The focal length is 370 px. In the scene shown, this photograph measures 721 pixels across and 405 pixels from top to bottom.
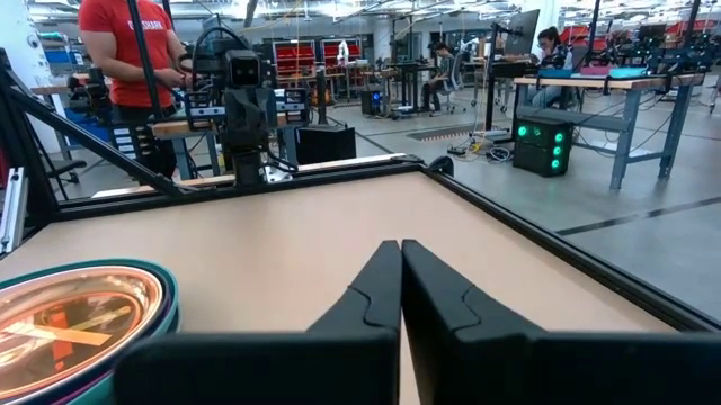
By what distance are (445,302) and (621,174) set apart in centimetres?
397.6

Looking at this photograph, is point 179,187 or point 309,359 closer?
point 309,359

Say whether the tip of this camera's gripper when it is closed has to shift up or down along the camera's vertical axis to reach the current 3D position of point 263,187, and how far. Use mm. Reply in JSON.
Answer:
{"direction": "up", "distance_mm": 52}

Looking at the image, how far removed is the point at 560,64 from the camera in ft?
11.731

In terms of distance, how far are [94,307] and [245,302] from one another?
138 millimetres

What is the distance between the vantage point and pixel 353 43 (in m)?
4.871

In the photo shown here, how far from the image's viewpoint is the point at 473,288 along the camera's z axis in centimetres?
7.5

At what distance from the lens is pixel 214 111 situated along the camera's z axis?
0.559 meters

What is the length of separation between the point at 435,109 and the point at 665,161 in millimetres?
2881

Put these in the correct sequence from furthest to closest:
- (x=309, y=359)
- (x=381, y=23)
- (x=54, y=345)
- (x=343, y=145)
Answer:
(x=381, y=23)
(x=343, y=145)
(x=54, y=345)
(x=309, y=359)

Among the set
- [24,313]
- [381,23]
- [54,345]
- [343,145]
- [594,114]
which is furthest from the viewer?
[381,23]

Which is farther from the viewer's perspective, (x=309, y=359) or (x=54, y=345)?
(x=54, y=345)

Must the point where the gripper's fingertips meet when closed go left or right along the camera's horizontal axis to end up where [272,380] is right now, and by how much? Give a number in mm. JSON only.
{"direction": "left", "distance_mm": 19}

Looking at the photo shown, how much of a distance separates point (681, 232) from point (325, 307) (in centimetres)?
294.7

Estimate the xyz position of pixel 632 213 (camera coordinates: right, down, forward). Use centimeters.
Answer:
(201.6, 6.4, 269.6)

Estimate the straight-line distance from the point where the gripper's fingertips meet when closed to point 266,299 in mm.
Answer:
325

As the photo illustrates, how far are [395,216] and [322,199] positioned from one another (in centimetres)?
15.5

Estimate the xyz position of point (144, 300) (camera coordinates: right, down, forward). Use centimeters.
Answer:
(-20.2, 9.0, 34.0)

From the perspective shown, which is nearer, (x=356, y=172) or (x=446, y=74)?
(x=356, y=172)

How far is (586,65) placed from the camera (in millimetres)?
3519

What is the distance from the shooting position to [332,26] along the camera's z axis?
15.587 ft

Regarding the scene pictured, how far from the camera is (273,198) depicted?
694 millimetres

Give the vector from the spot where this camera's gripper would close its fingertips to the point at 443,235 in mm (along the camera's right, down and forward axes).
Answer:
(107, 26, 415)

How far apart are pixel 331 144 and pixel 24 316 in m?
2.671

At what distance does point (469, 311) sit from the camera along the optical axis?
66 millimetres

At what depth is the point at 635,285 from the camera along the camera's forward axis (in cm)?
37.3

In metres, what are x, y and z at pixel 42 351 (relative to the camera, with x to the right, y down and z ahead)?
(-0.255, 0.118, 0.292)
